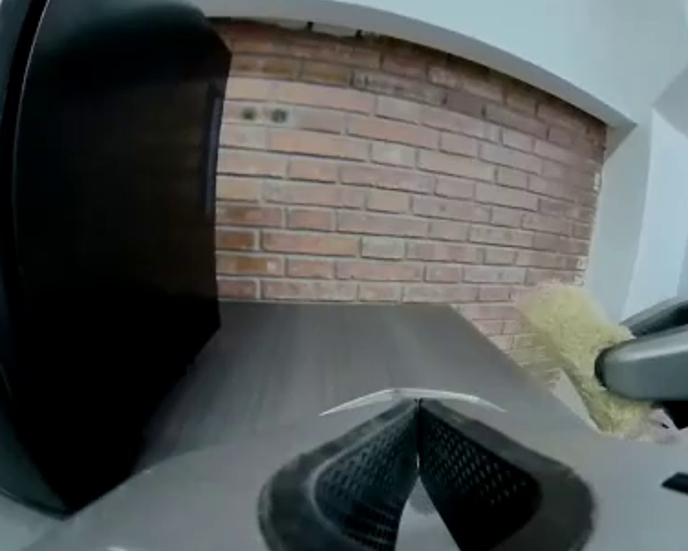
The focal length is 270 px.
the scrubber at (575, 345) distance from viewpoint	100 mm
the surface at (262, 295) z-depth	713 mm
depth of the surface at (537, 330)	114 mm
